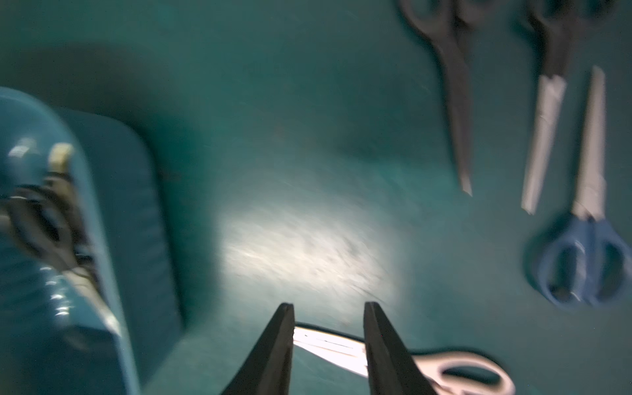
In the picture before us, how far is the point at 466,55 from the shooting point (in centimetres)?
16.4

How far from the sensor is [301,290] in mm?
209

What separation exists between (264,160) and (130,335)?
15.6 cm

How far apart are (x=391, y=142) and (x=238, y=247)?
161mm

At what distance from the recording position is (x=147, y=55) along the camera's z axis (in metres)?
0.188

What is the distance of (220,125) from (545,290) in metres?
0.301

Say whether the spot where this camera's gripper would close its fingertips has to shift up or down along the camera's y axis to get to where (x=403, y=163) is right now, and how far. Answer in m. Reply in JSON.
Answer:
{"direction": "up", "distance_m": 0.075}

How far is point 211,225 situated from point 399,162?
0.175 m

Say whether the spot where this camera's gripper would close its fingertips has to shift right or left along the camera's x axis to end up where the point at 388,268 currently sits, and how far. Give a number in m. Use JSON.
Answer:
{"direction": "right", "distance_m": 0.064}

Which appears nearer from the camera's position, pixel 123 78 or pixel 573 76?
pixel 573 76

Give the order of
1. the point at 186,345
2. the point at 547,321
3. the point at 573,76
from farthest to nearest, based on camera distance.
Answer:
the point at 186,345 > the point at 547,321 > the point at 573,76

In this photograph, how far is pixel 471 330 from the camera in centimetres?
19.9

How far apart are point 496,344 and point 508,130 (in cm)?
17.5

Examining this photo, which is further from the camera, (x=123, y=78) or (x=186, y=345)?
(x=186, y=345)

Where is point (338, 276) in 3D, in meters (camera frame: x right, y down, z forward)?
(0.020, 0.069, 0.203)

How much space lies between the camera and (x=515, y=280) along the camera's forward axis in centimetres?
18.8

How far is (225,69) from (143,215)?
12.9 centimetres

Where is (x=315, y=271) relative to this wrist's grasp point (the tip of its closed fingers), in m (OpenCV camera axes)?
(-0.002, 0.015, 0.109)

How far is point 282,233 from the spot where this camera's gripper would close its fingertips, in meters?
0.112

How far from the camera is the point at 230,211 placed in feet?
0.664

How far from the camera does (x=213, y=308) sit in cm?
22.1

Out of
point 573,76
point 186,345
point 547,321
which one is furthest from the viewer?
point 186,345

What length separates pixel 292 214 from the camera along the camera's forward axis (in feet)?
0.648

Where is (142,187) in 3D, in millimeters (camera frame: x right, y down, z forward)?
(-140, -6, 178)

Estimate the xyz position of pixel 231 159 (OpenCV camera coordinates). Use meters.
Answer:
(-0.075, -0.030, 0.194)

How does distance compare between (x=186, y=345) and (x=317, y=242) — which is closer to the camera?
(x=317, y=242)

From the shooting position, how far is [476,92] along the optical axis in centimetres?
16.9
